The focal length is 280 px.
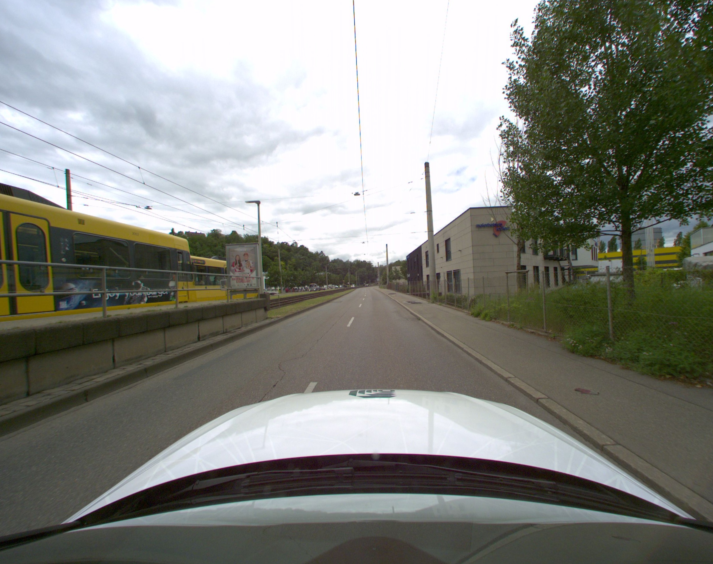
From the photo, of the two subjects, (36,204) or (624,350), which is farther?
(36,204)

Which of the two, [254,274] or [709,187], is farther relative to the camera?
[254,274]

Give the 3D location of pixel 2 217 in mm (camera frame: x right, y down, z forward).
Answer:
(-6892, -1239, 5789)

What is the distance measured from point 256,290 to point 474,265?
57.9 feet

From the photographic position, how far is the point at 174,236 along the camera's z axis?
10.7m

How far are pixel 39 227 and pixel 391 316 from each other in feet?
37.8

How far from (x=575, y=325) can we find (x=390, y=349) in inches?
157

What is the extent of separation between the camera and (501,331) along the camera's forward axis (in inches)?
305

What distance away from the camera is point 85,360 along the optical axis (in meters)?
4.67

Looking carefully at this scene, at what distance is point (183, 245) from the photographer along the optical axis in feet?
36.6

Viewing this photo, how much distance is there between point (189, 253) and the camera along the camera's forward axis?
11540 mm

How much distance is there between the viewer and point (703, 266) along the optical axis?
14539mm

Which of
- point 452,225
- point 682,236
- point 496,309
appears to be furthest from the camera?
point 682,236

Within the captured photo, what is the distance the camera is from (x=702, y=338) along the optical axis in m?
3.95

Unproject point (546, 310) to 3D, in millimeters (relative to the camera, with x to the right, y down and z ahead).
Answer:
(5032, 751, 7191)

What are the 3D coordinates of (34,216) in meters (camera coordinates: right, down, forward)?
(-6.88, -1.37, 6.32)

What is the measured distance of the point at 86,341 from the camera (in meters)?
4.56

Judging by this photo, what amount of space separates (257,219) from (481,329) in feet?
32.0

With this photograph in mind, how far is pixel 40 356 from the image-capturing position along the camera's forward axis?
406cm

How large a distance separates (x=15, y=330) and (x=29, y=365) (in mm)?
532

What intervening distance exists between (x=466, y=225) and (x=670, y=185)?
61.1ft

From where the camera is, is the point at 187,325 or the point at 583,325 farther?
the point at 187,325

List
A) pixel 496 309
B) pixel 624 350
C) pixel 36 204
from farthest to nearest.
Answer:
1. pixel 496 309
2. pixel 36 204
3. pixel 624 350
